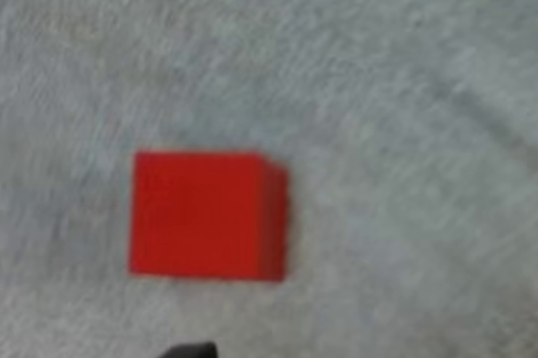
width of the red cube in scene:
2 in.
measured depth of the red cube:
12 in.
